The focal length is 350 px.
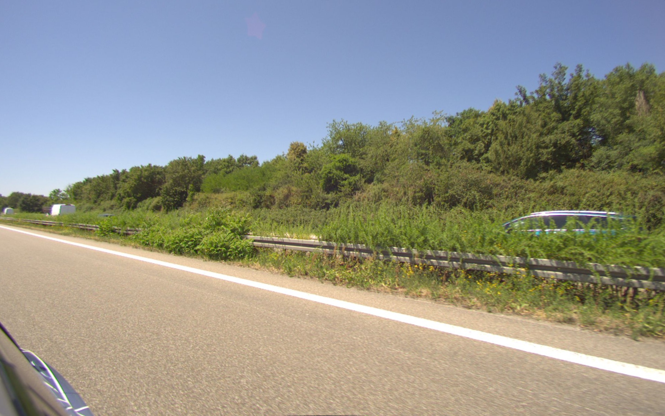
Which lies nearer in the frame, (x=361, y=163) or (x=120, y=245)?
(x=120, y=245)

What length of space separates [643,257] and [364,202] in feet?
105

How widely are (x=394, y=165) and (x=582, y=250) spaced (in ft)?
105

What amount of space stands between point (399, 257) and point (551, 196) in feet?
77.2

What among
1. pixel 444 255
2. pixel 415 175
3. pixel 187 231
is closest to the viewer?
pixel 444 255

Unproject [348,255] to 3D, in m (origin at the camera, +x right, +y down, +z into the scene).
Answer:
(0.52, 1.13, 8.31)

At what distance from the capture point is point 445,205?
30.5m

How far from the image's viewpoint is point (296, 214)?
42036 millimetres

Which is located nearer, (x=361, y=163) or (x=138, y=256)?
(x=138, y=256)

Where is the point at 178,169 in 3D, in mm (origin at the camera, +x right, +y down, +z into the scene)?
(-28902, -7163, 67076)

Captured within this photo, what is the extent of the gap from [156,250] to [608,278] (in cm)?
1369

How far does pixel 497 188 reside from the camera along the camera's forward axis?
28741mm

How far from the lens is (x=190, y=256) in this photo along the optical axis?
38.7 ft

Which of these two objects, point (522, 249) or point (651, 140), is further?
point (651, 140)

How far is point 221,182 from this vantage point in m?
66.3

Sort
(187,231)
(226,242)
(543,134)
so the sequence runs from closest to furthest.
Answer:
(226,242) → (187,231) → (543,134)

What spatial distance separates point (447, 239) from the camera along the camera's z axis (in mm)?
7198

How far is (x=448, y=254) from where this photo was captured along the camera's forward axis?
6.74 meters

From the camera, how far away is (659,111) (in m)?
24.9

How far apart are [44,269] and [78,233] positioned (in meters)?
16.1

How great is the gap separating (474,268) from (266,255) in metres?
6.79

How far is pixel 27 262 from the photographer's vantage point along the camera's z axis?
10.3 meters

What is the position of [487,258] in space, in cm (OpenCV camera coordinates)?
(289, 90, 623)
